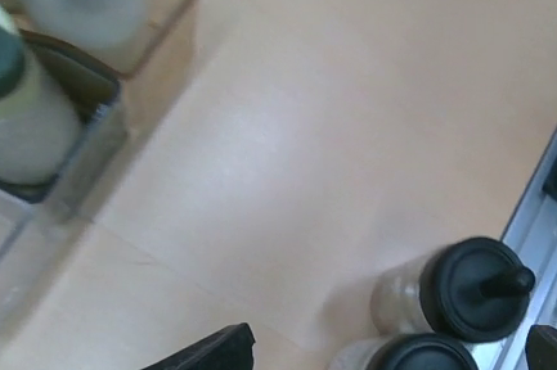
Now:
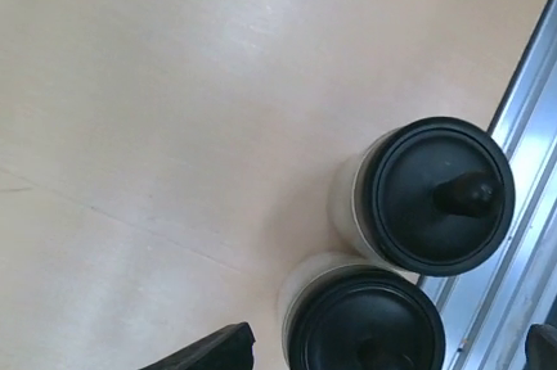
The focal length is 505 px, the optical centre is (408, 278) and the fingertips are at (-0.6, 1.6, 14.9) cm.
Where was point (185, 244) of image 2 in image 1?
[260, 321]
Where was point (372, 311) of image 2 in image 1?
[433, 361]
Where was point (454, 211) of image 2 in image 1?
[497, 295]
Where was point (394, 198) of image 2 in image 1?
[455, 284]
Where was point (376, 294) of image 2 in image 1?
[435, 350]
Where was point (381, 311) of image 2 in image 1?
[439, 361]
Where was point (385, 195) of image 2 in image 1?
[449, 282]
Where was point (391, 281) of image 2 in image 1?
[447, 341]
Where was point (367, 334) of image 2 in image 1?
out of view
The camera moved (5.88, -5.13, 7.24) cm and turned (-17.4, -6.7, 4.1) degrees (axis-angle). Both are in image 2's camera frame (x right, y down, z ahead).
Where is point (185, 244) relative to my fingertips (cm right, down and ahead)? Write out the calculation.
Same point in image 1: (260, 321)
Lens distortion: small
Without the rotation = (260, 321) rotated by (17.4, 6.7, -4.1) degrees = (319, 175)
Parallax in x = 319 - 185 = 134 px
Pixels from centre = 319 - 408 = -89 px
Depth = (focal length * move right - pixels from centre * move ahead) / parallax = (505 * 5.88 - (-89) * 7.24) / 134 = (2969.4 - (-644.36)) / 134 = 3613.76 / 134 = 27.0 cm
Right of the camera = (x - centre x) * depth / focal length = (185 - 408) * 27.0 / 505 = -11.9 cm
Down from the camera = (y - centre y) * depth / focal length = (244 - 278) * 27.0 / 505 = -1.8 cm
From the fingertips = (right, down, depth) - fingertips = (-11.9, -1.8, 27.0) - (-0.6, 1.6, 14.9) = (-11.3, -3.4, 12.1) cm
Would closing now pinch that exact spot? no
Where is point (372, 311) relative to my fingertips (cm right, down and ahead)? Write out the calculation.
Same point in image 1: (433, 361)
Lens distortion: small
Without the rotation = (433, 361) rotated by (17.4, 6.7, -4.1) degrees = (493, 202)
Parallax in x = 493 - 372 = 121 px
Pixels from centre = 493 - 408 = 85 px
Depth = (focal length * move right - pixels from centre * move ahead) / parallax = (505 * 5.88 - 85 * 7.24) / 121 = (2969.4 - 615.4) / 121 = 2354 / 121 = 19.5 cm
Right of the camera = (x - centre x) * depth / focal length = (372 - 408) * 19.5 / 505 = -1.4 cm
Down from the camera = (y - centre y) * depth / focal length = (311 - 278) * 19.5 / 505 = 1.3 cm
From the fingertips = (right, down, depth) - fingertips = (-1.4, 1.3, 19.5) - (-0.6, 1.6, 14.9) = (-0.8, -0.3, 4.6) cm
Would closing now pinch that exact spot? no
